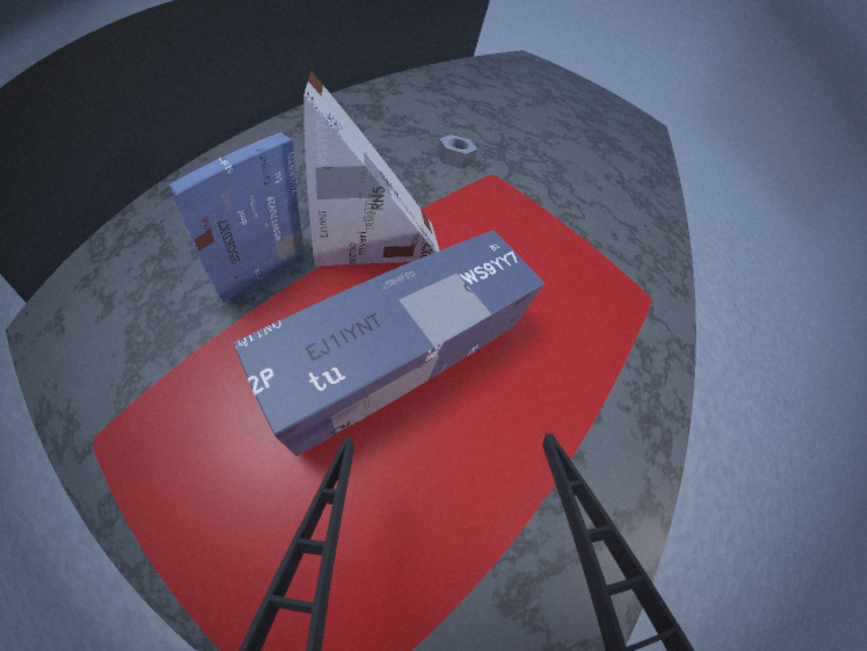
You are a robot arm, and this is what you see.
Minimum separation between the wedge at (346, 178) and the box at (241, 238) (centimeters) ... 0.9
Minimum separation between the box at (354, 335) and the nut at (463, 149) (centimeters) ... 16.1
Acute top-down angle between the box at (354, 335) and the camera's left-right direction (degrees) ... 36
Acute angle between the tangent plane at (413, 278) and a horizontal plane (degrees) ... 0
